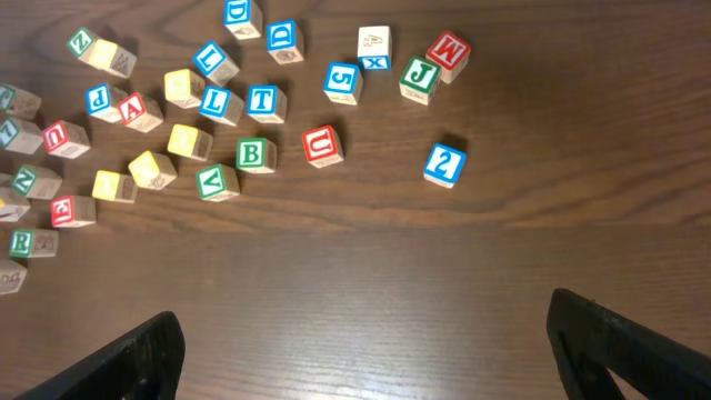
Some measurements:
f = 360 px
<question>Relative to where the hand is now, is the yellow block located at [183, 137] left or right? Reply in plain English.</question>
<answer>The lateral correction needed for the yellow block located at [183, 137] is to the left.</answer>
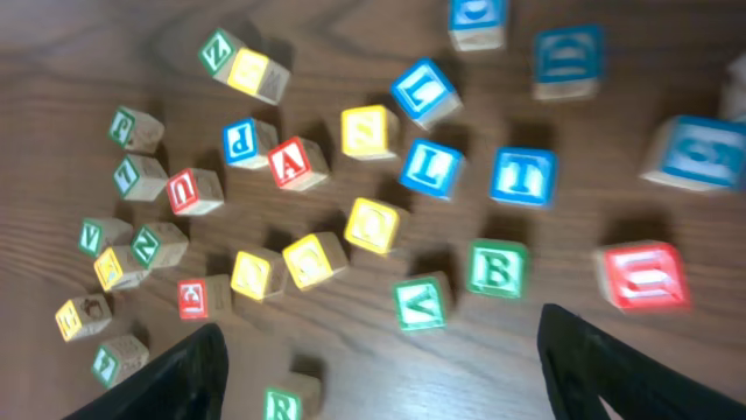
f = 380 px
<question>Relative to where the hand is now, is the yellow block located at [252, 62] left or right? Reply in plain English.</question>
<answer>The lateral correction needed for the yellow block located at [252, 62] is to the left.</answer>
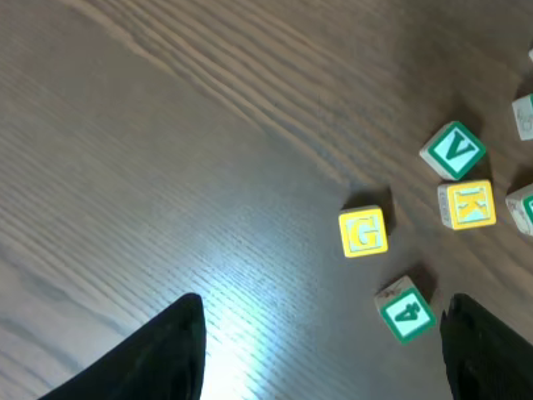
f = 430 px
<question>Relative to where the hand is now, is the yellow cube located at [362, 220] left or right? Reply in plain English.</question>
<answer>The lateral correction needed for the yellow cube located at [362, 220] is to the right.</answer>
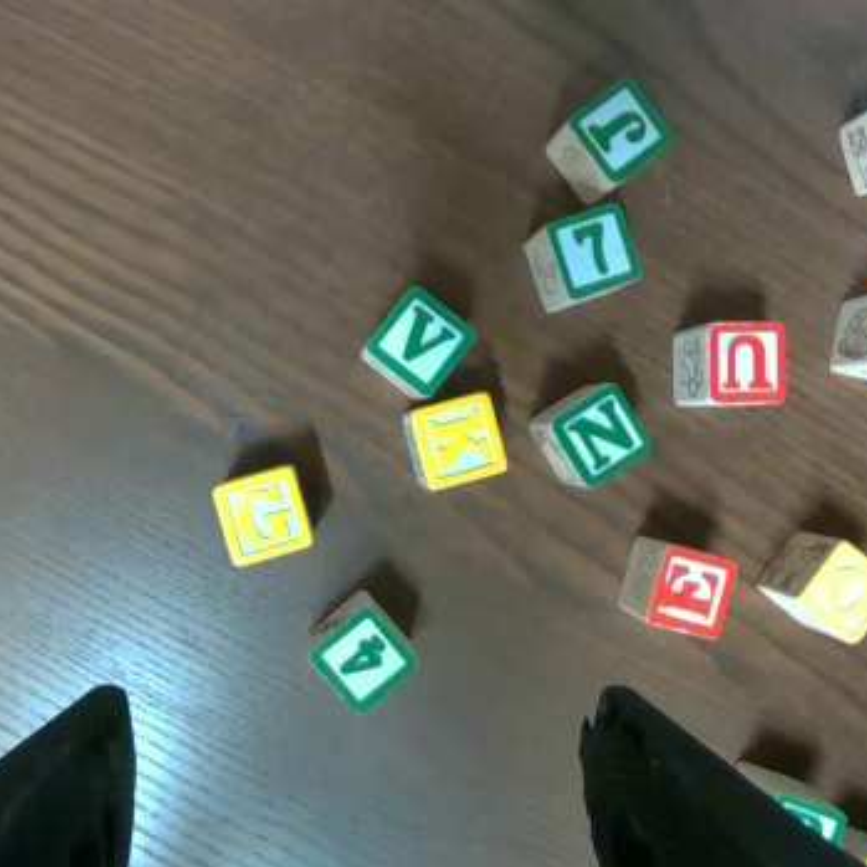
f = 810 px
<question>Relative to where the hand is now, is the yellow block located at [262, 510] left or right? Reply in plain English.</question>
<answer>The lateral correction needed for the yellow block located at [262, 510] is to the left.</answer>
